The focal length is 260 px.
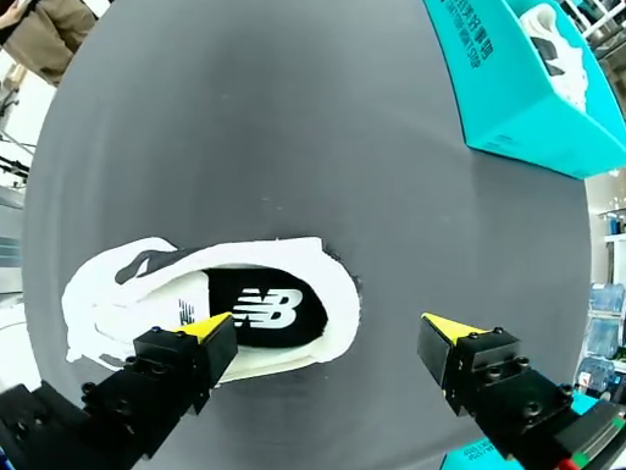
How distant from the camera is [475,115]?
0.219 meters

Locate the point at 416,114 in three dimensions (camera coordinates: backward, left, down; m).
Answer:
(-0.243, -0.113, -0.133)

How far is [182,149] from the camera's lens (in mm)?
226

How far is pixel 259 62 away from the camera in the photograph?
239 millimetres

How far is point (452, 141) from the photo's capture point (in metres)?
0.243

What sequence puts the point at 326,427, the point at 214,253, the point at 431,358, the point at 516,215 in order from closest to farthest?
the point at 431,358, the point at 214,253, the point at 326,427, the point at 516,215

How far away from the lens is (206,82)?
23.3 cm

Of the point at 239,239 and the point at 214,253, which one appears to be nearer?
the point at 214,253

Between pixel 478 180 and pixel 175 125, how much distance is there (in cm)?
34.1

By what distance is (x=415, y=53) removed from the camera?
25.2cm

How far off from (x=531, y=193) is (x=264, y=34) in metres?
0.403

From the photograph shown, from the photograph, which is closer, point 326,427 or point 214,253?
point 214,253

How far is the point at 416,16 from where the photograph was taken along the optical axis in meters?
0.261

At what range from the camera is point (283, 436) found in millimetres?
210

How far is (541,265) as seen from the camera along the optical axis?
239 mm

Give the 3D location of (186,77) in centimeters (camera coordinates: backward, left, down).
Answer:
(-23.3, 15.3, -18.1)

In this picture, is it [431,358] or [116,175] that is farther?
[116,175]

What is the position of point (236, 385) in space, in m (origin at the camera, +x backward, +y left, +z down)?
(-0.212, 0.077, 0.147)

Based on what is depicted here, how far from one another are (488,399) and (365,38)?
358 mm

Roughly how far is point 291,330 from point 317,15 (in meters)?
0.369

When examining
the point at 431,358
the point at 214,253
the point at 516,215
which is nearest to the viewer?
the point at 431,358

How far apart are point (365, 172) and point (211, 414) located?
297mm

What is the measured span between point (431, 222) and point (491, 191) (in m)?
0.096
